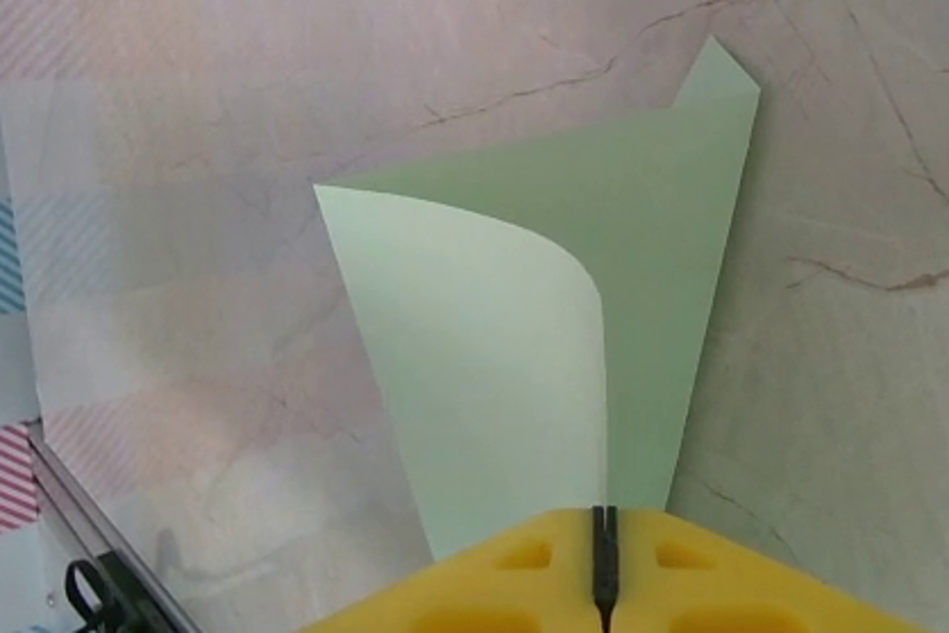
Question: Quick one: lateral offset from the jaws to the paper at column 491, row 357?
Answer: Left 17 mm

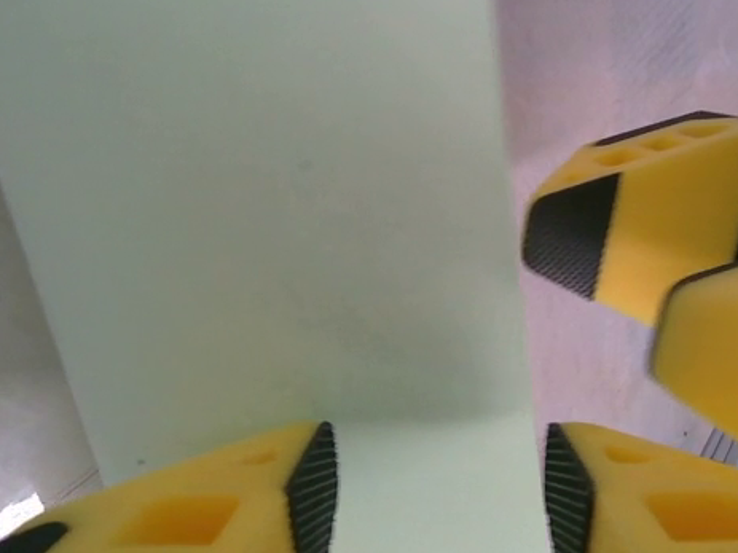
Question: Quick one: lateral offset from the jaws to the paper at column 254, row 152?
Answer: Left 29 mm

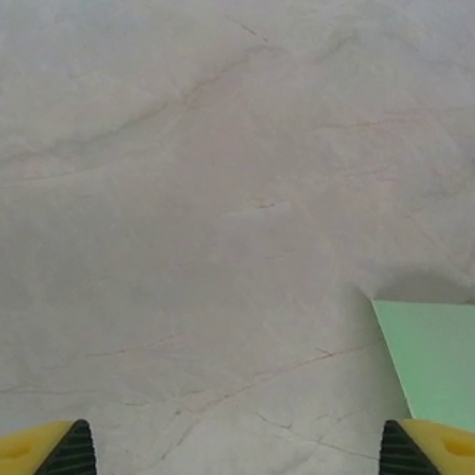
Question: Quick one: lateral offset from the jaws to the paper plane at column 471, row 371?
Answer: Right 118 mm

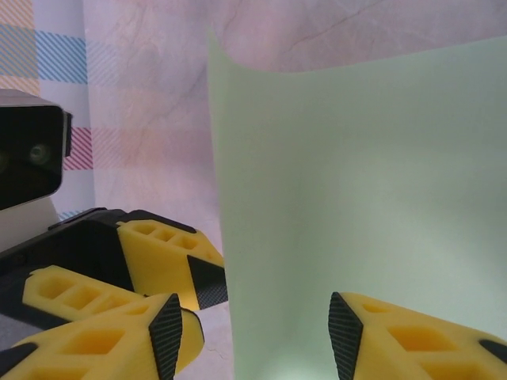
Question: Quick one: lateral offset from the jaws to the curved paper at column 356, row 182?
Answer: Right 46 mm

